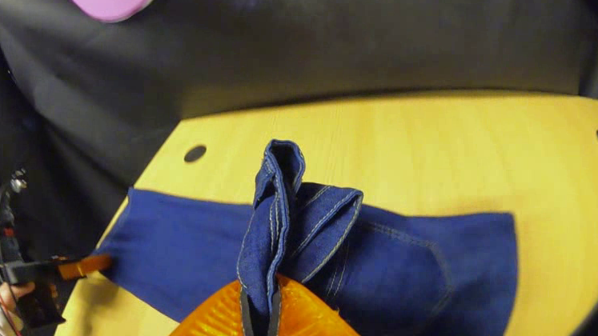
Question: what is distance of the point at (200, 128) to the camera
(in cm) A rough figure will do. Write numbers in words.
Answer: fifty-five centimetres

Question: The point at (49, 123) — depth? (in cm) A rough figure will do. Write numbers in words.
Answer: fifty-one centimetres

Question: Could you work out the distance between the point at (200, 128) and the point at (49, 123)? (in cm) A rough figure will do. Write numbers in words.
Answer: fifty-eight centimetres

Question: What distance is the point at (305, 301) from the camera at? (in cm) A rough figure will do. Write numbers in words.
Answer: eleven centimetres

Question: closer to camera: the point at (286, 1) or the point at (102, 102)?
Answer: the point at (286, 1)

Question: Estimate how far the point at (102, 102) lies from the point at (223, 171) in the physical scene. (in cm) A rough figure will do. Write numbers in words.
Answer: forty-three centimetres

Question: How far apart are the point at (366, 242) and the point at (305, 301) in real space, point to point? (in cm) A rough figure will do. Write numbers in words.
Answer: fifteen centimetres

